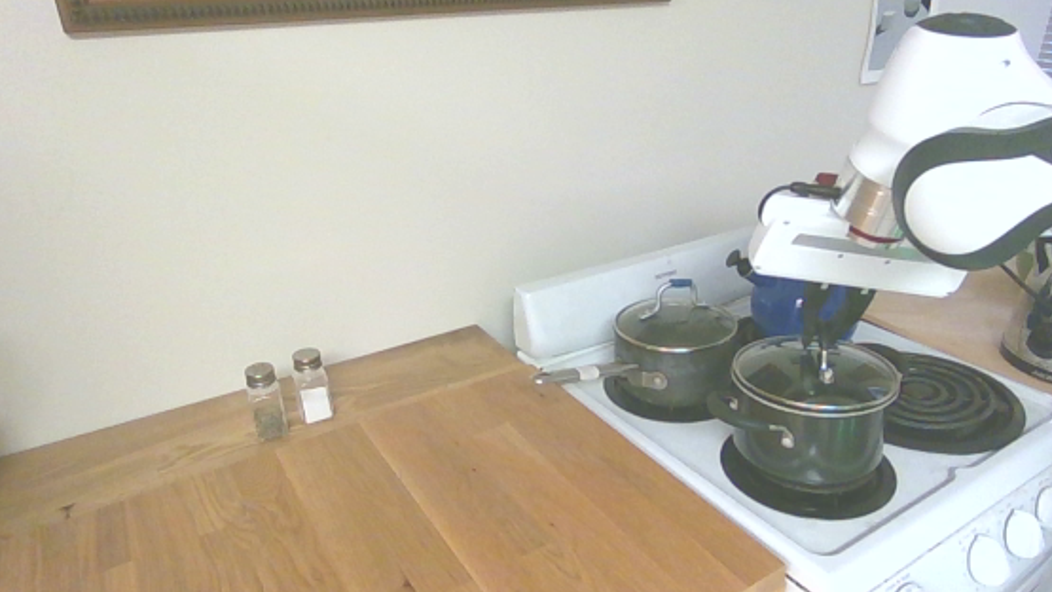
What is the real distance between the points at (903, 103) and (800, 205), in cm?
12.7
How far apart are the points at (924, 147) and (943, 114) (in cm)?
7.8
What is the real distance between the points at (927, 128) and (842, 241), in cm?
13.6
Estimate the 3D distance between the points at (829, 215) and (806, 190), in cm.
3.0
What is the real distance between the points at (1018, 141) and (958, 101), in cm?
11.1
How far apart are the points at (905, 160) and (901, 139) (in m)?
0.07
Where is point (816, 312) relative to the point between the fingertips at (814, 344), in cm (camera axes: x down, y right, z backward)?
-3.4, -1.4, 4.3
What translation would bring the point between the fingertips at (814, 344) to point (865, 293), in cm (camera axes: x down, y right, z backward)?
-5.2, 2.5, 6.6
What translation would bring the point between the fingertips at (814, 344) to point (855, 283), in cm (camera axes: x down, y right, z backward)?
-6.1, 1.0, 8.0
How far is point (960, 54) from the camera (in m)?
0.55
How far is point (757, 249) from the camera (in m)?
0.71
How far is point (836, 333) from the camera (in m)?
0.77
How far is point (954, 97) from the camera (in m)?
0.57
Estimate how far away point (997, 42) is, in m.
0.55
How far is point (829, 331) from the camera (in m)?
0.77
